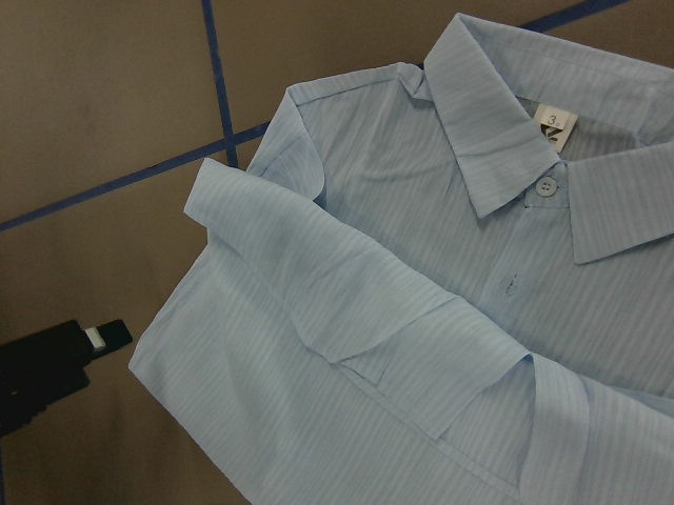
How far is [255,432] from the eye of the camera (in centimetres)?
37.6

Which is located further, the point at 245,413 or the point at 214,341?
the point at 214,341

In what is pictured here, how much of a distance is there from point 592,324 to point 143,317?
37.8cm

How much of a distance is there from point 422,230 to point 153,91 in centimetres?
29.9

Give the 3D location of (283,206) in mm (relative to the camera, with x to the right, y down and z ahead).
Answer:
(-41, -33, 364)

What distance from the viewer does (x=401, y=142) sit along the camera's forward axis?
35.4 cm

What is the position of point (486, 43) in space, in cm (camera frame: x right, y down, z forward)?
(9.9, -14.0, 32.7)

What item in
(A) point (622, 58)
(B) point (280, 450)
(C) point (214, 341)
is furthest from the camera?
(C) point (214, 341)

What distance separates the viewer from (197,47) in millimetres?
443

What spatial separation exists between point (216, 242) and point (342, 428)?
0.611ft

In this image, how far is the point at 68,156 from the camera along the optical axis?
514 mm

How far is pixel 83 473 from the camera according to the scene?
1.615 ft

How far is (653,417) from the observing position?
26.9cm

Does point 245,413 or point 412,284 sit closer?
point 412,284

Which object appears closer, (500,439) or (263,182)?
(500,439)

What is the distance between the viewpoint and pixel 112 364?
18.83 inches

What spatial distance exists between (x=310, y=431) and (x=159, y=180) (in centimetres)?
26.6

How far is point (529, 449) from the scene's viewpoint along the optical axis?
0.967 feet

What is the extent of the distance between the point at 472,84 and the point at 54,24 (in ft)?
1.544

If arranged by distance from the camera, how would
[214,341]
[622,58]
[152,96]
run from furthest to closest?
1. [152,96]
2. [214,341]
3. [622,58]

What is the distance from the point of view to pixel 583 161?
30.1 centimetres

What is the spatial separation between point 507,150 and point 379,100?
0.333ft

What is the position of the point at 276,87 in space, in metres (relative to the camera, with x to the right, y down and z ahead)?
(-0.051, -0.136, 0.405)
